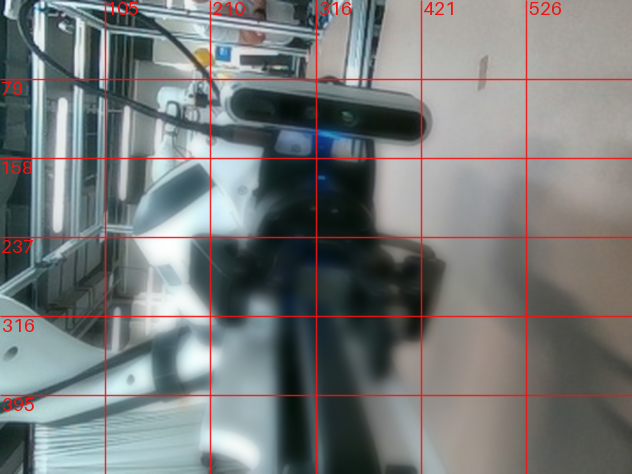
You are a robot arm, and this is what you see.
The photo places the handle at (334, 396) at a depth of one hundred seventy-seven millimetres.
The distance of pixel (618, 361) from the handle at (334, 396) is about two hundred twenty-two millimetres.
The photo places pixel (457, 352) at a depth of six hundred nineteen millimetres.
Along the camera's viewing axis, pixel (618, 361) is three hundred thirty-eight millimetres out.
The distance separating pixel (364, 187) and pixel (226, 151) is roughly seventy-nine millimetres.
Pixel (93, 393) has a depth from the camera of five hundred fifty-nine millimetres.
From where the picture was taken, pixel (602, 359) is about three hundred fifty-three millimetres away.
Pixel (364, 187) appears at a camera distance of three hundred twenty-three millimetres.
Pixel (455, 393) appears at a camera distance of six hundred thirteen millimetres.
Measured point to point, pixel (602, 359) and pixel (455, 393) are two hundred seventy-three millimetres apart.
